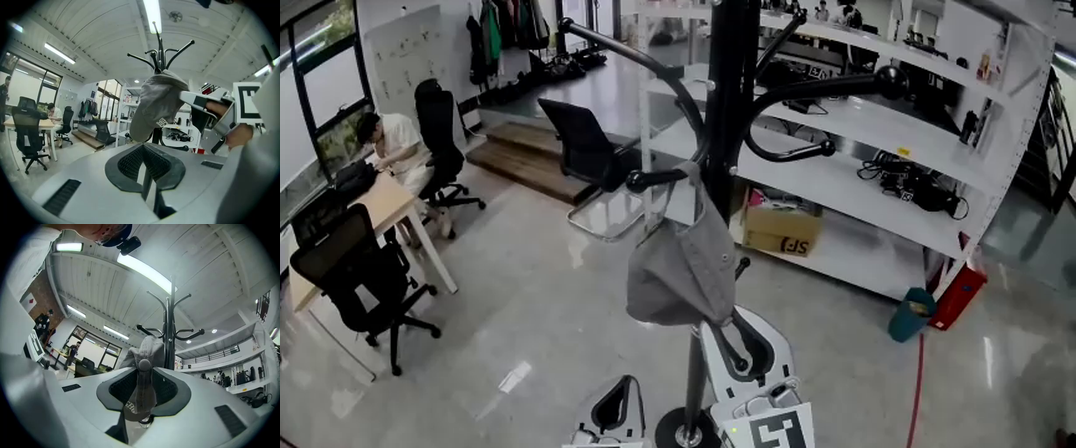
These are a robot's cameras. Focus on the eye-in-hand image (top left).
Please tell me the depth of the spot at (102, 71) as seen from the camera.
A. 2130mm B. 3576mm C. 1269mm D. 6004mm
A
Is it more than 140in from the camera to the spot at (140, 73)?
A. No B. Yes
A
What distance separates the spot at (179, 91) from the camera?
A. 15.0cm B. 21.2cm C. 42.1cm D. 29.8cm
A
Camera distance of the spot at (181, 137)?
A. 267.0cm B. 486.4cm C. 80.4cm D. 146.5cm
D
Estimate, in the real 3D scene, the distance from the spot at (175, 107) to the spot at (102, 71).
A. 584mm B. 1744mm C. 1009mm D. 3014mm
D
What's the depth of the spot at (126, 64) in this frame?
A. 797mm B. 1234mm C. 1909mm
C
